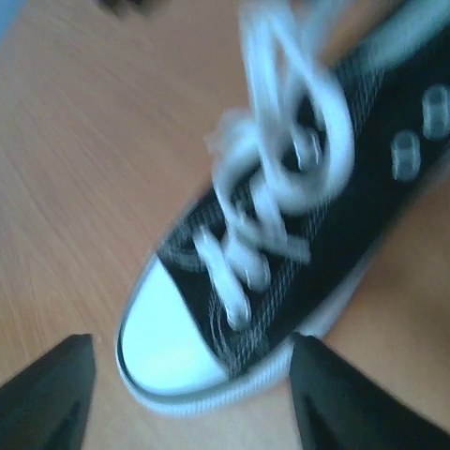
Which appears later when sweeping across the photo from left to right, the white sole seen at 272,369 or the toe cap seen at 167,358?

the white sole

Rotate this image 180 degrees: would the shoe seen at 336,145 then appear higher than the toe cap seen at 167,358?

no

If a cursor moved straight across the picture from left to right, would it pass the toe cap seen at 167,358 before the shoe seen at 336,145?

yes

